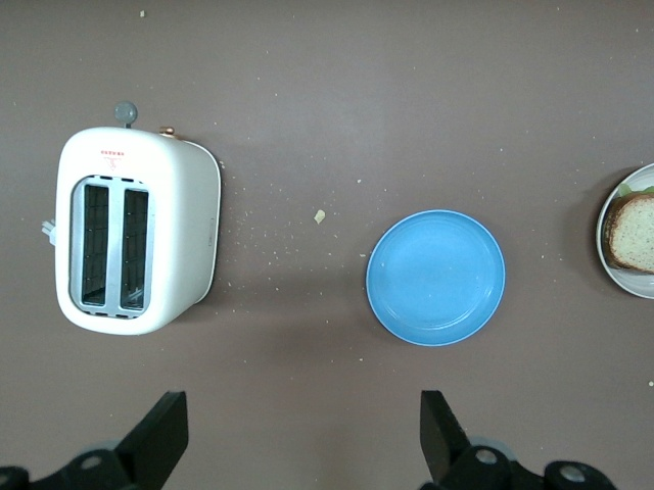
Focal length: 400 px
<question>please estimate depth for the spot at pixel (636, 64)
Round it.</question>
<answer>54 centimetres.</answer>
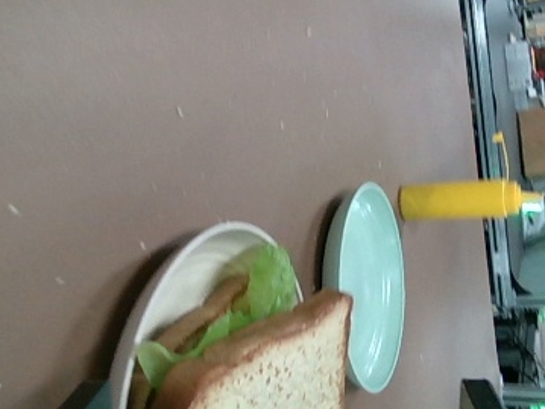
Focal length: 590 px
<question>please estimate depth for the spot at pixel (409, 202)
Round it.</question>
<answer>77 centimetres.</answer>
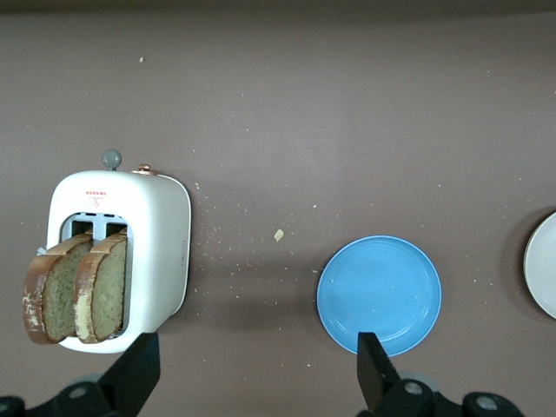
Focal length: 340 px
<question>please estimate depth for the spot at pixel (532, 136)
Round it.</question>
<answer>54 centimetres.</answer>
